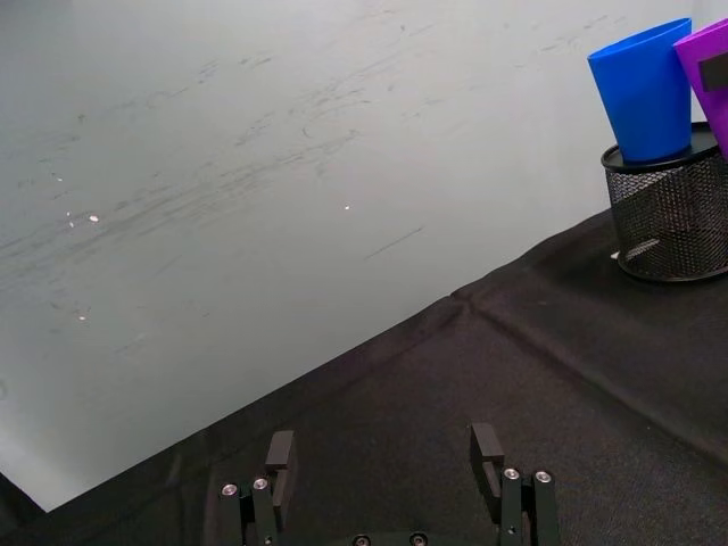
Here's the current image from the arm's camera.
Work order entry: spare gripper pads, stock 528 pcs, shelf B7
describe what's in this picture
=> A robot gripper's open jaws are over a black cloth, with a blue cup and a purple cup on a black mesh holder at the right and a scuffed grey wall behind.
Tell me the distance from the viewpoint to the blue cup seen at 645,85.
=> 0.292 m
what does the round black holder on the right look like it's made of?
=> Black metal mesh
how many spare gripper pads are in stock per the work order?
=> 528 pcs
